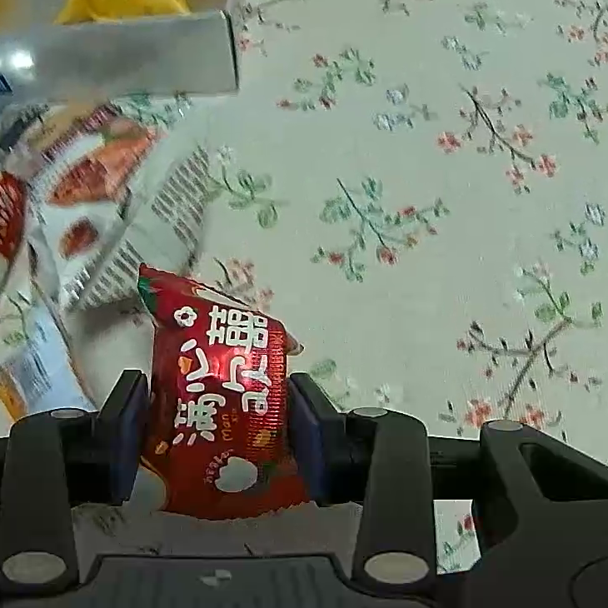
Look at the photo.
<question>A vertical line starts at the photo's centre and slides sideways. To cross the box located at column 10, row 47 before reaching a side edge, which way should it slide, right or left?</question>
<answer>Left</answer>
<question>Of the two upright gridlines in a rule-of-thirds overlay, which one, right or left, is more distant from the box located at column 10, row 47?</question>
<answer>Right</answer>
